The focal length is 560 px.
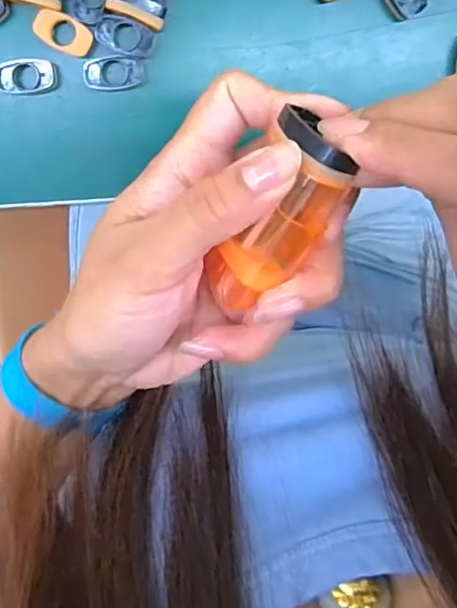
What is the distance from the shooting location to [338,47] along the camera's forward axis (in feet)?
0.971

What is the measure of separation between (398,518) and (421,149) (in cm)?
12.9

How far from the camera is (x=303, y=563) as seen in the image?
20.7 cm

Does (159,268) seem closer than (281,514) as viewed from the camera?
Yes

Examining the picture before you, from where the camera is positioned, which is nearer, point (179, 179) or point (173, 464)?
point (179, 179)

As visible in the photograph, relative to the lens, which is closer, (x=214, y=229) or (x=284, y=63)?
(x=214, y=229)

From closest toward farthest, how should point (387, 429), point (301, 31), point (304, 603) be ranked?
point (304, 603)
point (387, 429)
point (301, 31)

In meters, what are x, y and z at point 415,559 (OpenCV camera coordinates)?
(0.057, 0.077, 0.205)

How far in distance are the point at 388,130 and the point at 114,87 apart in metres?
0.194

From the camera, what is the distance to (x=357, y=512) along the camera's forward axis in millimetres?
216

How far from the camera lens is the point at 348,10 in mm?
288

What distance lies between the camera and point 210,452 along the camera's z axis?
230mm

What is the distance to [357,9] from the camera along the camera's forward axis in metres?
0.288

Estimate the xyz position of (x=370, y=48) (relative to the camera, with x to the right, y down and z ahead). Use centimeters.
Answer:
(7.9, -14.3, 29.8)

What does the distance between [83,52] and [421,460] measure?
0.245 meters

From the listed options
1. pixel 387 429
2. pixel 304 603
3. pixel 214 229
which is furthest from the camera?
pixel 387 429

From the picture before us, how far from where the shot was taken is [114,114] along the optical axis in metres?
0.302

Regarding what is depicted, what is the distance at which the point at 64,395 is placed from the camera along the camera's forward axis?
22.9 centimetres

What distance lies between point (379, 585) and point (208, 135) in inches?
6.21

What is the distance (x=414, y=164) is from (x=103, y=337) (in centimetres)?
10.8

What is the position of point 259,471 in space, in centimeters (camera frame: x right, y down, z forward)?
(1.0, 5.8, 22.4)

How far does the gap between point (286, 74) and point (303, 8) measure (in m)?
0.037

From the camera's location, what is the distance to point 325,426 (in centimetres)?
23.3
